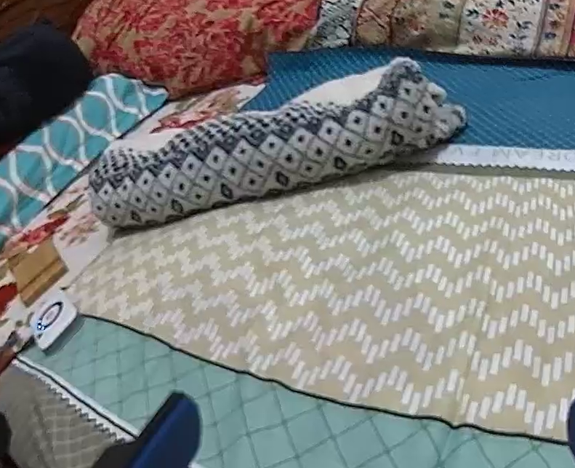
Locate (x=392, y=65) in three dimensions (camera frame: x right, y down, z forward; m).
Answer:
(0.103, -0.178, 0.440)

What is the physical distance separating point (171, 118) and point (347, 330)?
71.6 centimetres

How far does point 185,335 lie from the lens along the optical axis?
1.203ft

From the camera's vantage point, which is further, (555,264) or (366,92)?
(366,92)

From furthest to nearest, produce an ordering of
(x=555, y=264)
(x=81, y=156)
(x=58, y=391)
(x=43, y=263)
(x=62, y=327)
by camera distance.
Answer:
(x=81, y=156) → (x=43, y=263) → (x=62, y=327) → (x=58, y=391) → (x=555, y=264)

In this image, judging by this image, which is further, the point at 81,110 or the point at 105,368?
the point at 81,110

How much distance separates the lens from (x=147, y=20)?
976mm

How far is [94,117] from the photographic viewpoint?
87.0 cm

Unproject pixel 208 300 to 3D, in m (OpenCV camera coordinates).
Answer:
(-0.071, 0.057, 0.390)

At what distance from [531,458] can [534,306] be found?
118mm

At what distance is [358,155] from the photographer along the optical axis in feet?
1.459

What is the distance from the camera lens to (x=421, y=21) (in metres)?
0.673

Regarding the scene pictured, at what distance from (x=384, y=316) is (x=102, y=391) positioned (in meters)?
0.242

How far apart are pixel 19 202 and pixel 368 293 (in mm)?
695

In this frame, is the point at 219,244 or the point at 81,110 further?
the point at 81,110

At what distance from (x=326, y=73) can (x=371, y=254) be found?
497mm

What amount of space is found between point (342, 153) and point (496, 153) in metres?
0.168

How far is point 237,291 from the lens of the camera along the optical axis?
1.279ft

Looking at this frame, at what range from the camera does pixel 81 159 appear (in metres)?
0.837

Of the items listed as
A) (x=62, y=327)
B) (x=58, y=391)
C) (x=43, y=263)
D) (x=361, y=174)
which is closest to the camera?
(x=58, y=391)

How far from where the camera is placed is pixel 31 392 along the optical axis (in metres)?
0.347

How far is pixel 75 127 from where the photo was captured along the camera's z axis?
836 millimetres

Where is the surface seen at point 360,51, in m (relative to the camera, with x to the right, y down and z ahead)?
(0.117, -0.326, 0.747)
